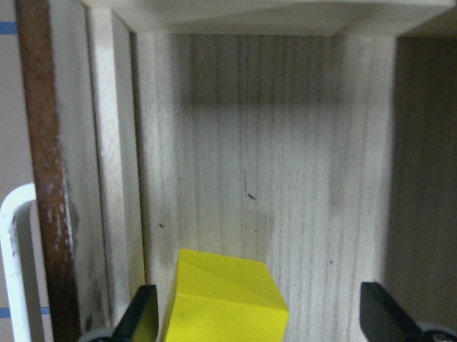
finger-to-small bright yellow cube block at (227, 301) gap (cm): 3
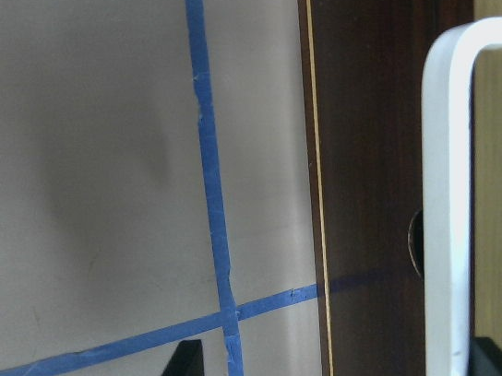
finger-to-white handle at (454, 52) gap (cm): 11
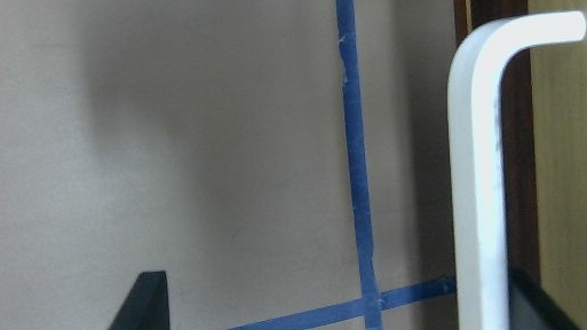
finger-to-white handle at (482, 59) gap (cm): 8
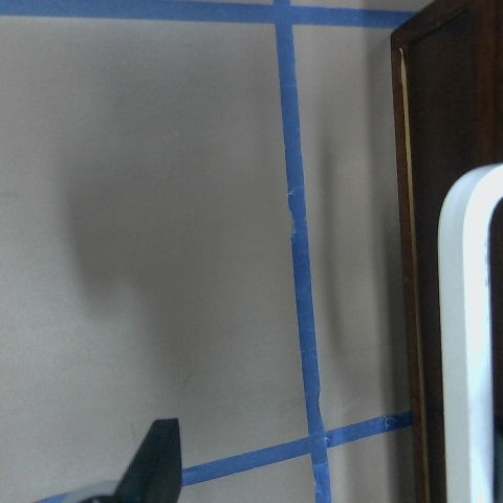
finger-to-white handle at (472, 199) gap (cm): 9
